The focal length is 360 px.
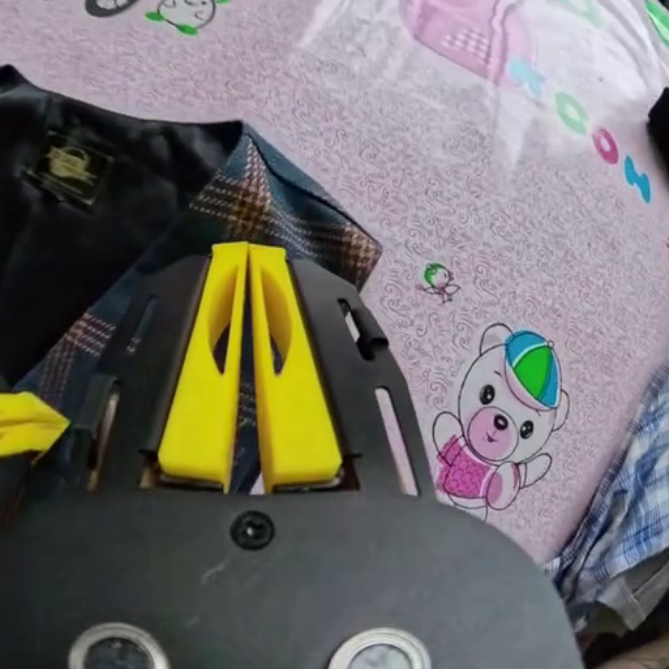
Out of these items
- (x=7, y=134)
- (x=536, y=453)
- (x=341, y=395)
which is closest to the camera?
(x=341, y=395)

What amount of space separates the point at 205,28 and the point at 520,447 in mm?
377

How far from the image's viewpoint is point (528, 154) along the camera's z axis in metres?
0.246

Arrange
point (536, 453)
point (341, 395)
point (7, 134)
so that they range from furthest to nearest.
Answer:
point (536, 453)
point (7, 134)
point (341, 395)

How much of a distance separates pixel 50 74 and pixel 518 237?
364 mm

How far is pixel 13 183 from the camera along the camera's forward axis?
0.157 m

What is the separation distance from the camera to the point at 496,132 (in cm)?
23.8

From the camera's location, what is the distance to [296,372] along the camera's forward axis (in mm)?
80

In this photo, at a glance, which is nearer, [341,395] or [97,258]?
[341,395]

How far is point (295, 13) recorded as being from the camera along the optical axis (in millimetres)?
200

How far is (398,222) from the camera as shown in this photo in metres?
0.220

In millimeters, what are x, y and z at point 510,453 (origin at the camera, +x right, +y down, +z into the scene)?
(125, 87, 247)

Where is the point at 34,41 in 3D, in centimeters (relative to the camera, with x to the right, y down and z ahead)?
(-22.8, -22.2, 15.2)

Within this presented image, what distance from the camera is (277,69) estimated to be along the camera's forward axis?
198mm

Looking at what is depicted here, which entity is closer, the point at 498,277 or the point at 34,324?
the point at 34,324

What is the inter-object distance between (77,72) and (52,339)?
0.630ft

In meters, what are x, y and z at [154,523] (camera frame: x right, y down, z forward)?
(-0.025, 0.030, 0.048)

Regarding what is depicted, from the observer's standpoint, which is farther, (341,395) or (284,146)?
(284,146)

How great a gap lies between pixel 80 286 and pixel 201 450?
17.0 centimetres

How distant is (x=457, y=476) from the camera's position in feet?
0.772

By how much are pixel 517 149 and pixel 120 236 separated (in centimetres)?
28.7

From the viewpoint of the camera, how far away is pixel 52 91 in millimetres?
161

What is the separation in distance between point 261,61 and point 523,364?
0.900ft
